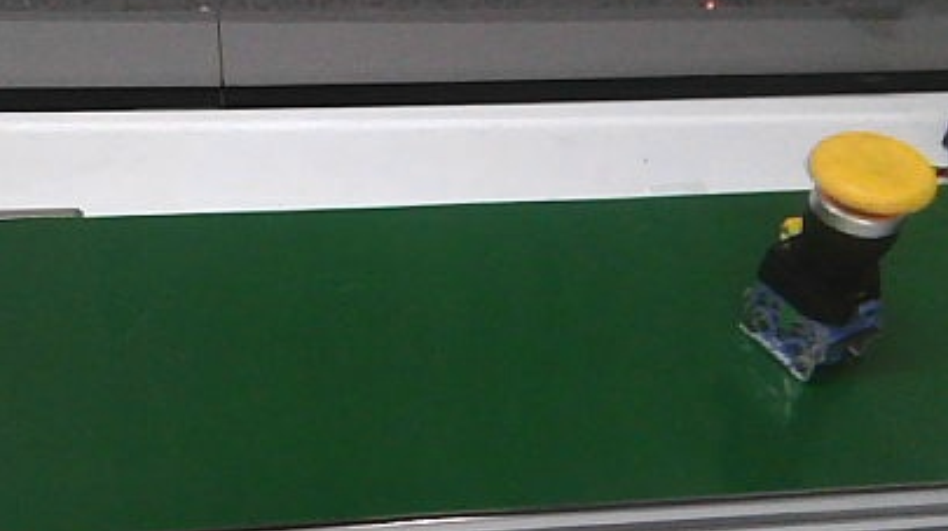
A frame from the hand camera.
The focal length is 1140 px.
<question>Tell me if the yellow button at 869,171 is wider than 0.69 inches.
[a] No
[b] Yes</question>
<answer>b</answer>
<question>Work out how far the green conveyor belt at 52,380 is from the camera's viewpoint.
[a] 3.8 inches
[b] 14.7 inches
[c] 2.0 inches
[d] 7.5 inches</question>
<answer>b</answer>
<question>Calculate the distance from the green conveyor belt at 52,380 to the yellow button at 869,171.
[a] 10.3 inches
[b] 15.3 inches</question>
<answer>a</answer>
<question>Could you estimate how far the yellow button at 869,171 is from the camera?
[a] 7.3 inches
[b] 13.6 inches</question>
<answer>b</answer>
